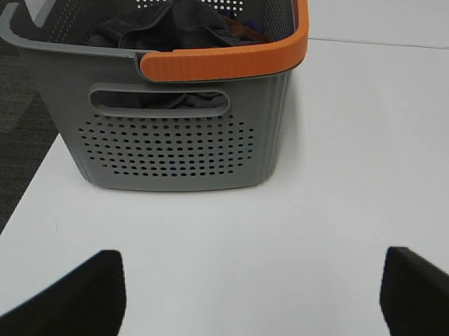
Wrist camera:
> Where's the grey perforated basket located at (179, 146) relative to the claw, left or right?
Left for the grey perforated basket located at (179, 146).
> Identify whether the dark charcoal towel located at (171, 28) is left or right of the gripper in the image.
That's left.
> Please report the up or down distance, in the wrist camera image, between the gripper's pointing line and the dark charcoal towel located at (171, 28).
About 6.7 cm up.
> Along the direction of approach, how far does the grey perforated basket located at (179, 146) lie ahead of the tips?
The grey perforated basket located at (179, 146) is 27.3 cm ahead.
